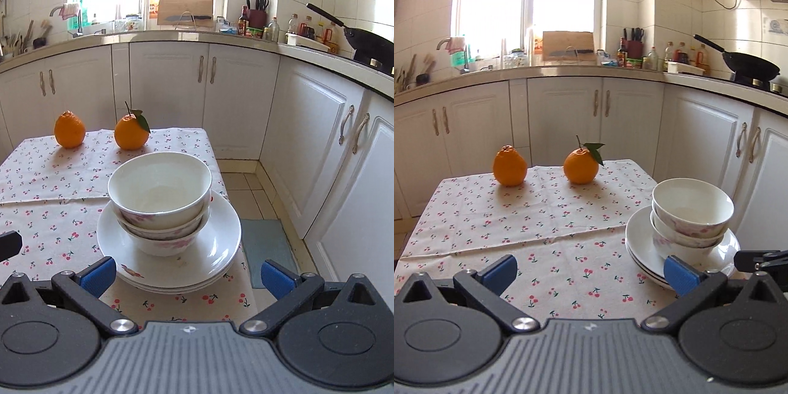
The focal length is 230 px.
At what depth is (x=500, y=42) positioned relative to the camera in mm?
1146

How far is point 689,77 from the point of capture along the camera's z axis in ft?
2.828

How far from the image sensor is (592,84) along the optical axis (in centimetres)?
104.3

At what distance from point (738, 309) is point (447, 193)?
575mm

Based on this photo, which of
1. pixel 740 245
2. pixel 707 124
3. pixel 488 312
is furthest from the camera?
pixel 707 124

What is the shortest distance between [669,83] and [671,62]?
23.8 centimetres

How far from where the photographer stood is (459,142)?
38.79 inches

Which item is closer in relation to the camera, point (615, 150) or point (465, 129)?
point (465, 129)

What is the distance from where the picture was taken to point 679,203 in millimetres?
306

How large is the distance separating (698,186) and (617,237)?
0.157 m

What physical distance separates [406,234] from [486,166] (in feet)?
2.466

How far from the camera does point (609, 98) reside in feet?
3.618

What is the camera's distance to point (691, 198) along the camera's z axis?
306mm

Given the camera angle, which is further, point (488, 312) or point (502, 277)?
point (502, 277)

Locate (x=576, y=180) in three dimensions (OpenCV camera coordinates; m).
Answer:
(-0.033, -0.038, 0.512)

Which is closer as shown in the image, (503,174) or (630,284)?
(630,284)

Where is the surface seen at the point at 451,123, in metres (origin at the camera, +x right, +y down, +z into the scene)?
(-0.687, -0.369, 0.922)

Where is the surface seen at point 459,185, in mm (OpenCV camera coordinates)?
(-334, -33, 504)

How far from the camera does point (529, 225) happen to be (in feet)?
1.273

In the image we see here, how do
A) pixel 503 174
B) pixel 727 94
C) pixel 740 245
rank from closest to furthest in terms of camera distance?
1. pixel 503 174
2. pixel 727 94
3. pixel 740 245

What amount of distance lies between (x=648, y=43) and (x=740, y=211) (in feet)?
4.000

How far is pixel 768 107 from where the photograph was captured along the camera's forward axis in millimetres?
524

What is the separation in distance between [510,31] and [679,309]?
5.721ft
